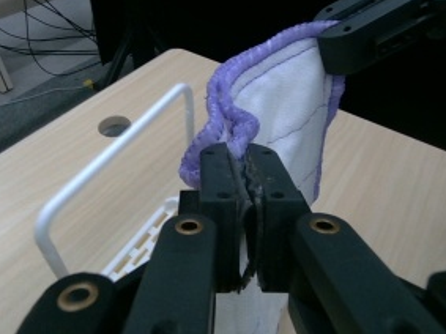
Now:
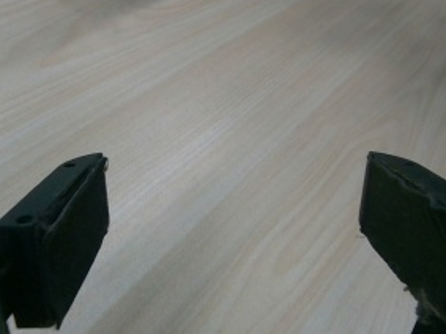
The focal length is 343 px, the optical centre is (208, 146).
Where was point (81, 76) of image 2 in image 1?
out of view
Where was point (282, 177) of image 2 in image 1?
out of view
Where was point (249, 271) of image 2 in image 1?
out of view
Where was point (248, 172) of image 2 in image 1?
out of view
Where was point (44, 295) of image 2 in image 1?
on the gripper
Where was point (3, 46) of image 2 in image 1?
out of view
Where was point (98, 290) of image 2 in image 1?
out of view
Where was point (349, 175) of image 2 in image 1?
out of view
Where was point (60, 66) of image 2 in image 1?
out of view
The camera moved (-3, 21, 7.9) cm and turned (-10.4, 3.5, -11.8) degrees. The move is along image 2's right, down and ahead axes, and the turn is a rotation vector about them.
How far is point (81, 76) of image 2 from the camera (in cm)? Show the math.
Match in image 1: out of view, so can't triangulate
Depth by eye ~ 20.4 cm
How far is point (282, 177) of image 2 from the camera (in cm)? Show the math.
Match in image 1: out of view, so can't triangulate
Depth by eye ~ 19.5 cm
